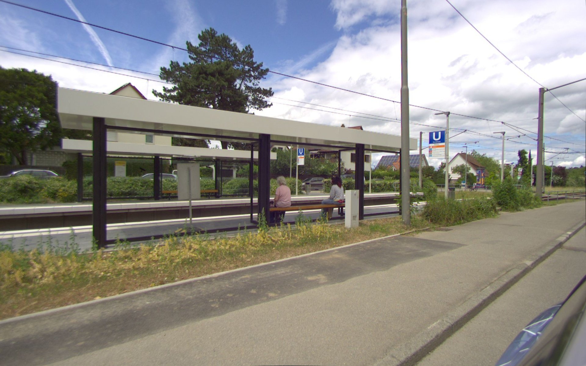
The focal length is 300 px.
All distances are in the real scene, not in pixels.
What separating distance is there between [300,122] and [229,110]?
2.04 m

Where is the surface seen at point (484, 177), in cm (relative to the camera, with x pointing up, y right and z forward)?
(43, 3748, 5810)

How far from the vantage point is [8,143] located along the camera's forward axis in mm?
20223

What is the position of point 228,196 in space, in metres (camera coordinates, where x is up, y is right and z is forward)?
(-1.07, -4.01, 19.88)

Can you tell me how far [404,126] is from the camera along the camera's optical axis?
29.4 ft

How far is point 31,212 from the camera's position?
11.9m

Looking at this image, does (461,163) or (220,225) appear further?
(461,163)

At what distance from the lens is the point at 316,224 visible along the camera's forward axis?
8.34 meters

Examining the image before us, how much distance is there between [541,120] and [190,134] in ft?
93.0

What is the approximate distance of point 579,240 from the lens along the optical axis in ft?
26.2

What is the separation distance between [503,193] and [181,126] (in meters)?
17.2

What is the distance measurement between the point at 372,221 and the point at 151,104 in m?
6.79

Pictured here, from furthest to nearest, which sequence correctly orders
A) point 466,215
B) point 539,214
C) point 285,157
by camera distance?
1. point 285,157
2. point 539,214
3. point 466,215

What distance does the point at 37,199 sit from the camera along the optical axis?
14594 mm

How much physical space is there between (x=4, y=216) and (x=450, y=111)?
1834cm

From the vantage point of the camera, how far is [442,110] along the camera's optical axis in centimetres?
1335

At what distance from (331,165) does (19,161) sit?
3082 centimetres

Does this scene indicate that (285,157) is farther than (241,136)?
Yes

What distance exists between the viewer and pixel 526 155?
67.7 m

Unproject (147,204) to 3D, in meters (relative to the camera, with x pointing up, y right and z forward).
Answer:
(-1.12, -6.66, 14.29)

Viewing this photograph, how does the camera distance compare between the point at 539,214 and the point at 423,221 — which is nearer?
the point at 423,221

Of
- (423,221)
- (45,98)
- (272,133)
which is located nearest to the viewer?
(272,133)

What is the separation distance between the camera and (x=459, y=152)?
7423cm
